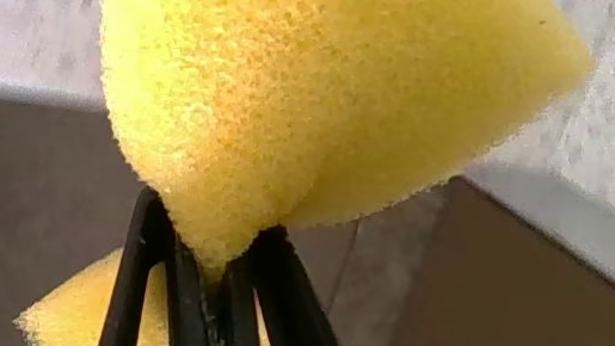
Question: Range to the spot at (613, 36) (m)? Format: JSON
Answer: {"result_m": 0.184}

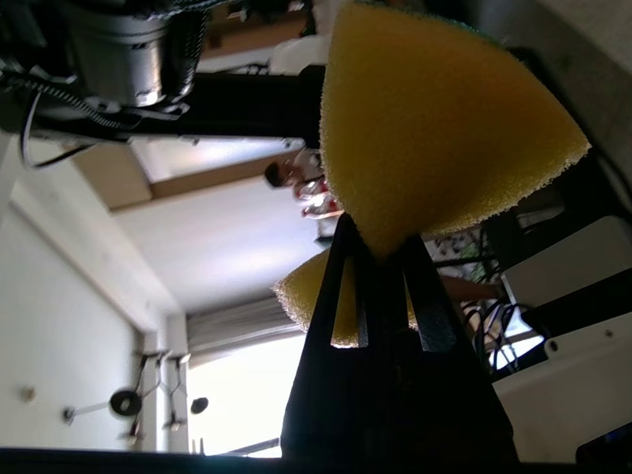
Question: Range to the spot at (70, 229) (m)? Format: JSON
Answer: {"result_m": 3.184}

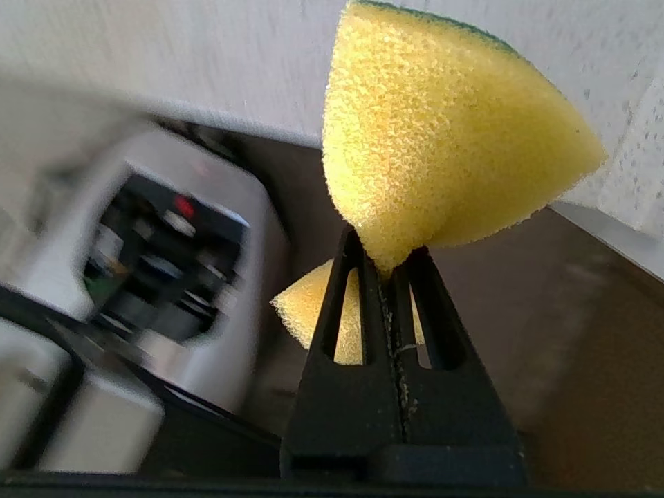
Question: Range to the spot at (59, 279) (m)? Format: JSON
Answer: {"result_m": 0.976}

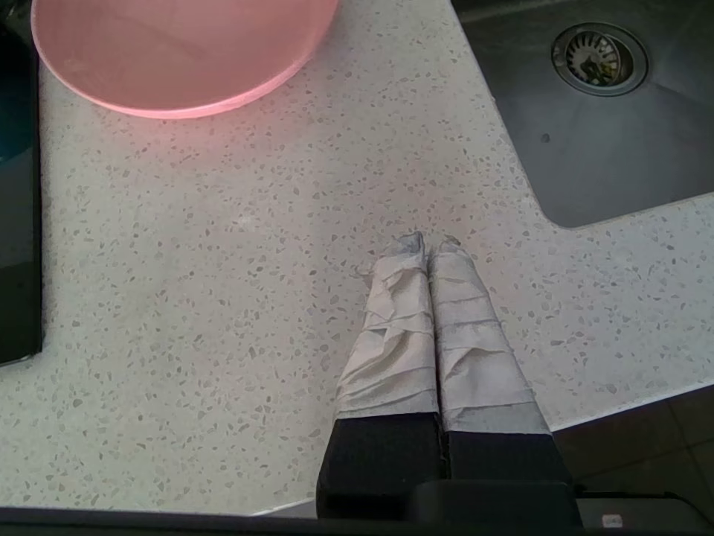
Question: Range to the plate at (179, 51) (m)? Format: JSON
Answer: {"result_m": 0.351}

